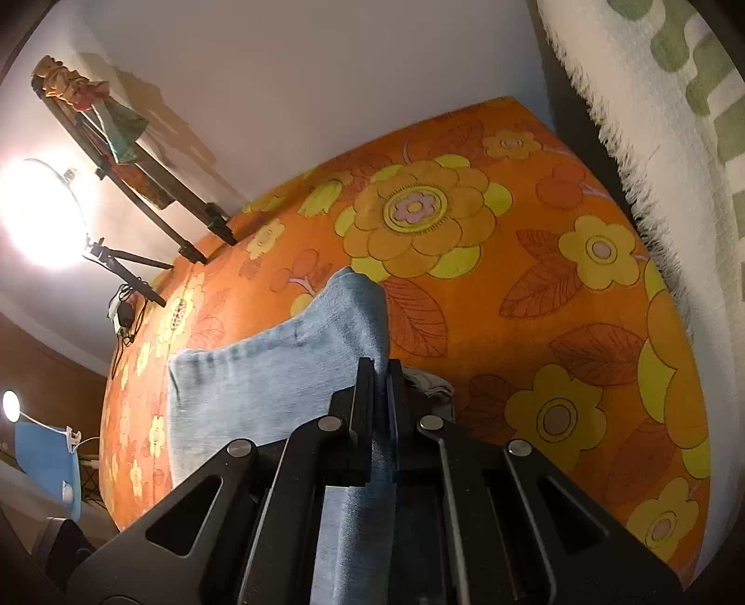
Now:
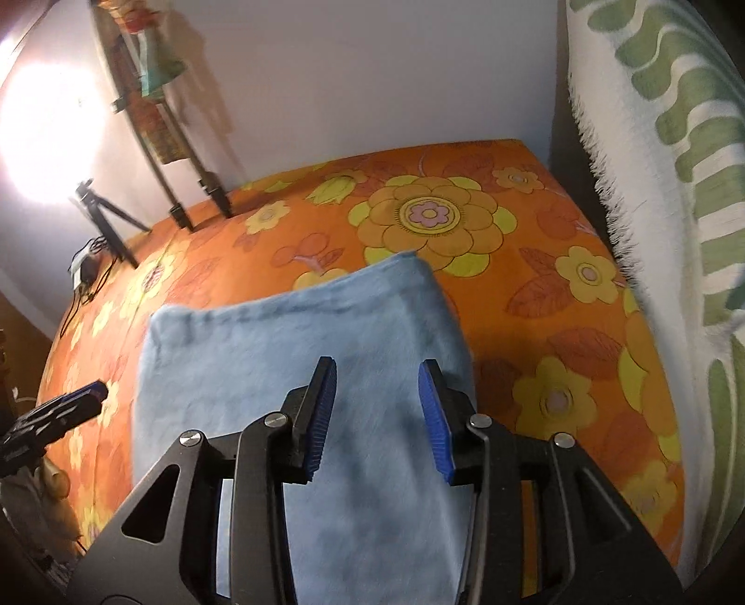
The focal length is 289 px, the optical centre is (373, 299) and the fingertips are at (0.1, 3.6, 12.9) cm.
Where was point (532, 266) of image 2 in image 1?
[531, 252]
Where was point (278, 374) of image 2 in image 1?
[260, 407]
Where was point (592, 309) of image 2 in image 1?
[605, 297]
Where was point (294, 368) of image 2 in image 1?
[271, 401]
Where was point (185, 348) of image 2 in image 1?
[197, 388]
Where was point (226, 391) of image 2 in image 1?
[228, 424]
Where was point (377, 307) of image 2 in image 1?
[325, 338]
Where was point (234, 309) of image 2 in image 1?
[227, 350]
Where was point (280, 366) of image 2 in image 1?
[261, 400]
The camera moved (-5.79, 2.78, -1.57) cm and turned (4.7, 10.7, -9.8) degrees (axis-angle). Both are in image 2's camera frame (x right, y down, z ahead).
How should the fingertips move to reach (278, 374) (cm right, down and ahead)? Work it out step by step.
In image 1: (260, 407)
Lens distortion: too large to triangulate
Depth ≈ 16.5 cm
Right of the camera ≈ -5.8 cm
Down from the camera ≈ 4.6 cm
Offset = (right, down, depth) − fingertips = (-5.8, 4.6, 16.5) − (0.1, 3.6, 12.9) = (-5.9, 1.0, 3.6) cm
Is that point where the fingertips would close? no
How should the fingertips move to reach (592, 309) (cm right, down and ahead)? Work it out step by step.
In image 1: (605, 297)
Lens distortion: too large to triangulate
Depth ≈ 19.1 cm
Right of the camera ≈ 18.3 cm
Down from the camera ≈ 0.8 cm
Offset = (right, down, depth) − fingertips = (18.3, 0.8, 19.1) − (0.1, 3.6, 12.9) = (18.2, -2.8, 6.2) cm
Is that point where the fingertips would close? no
